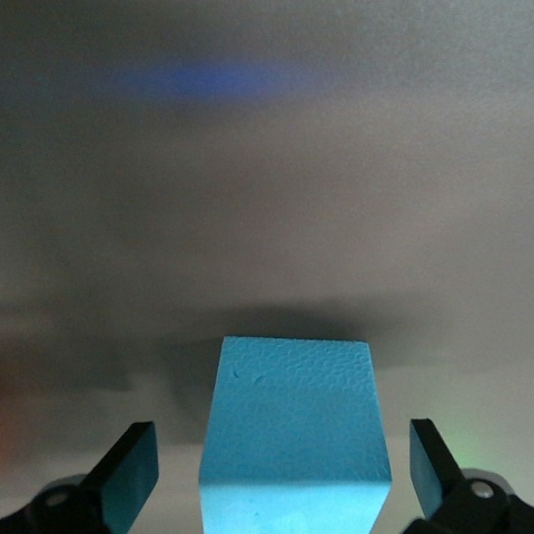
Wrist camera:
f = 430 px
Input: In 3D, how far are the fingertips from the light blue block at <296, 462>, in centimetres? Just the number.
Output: 3.7
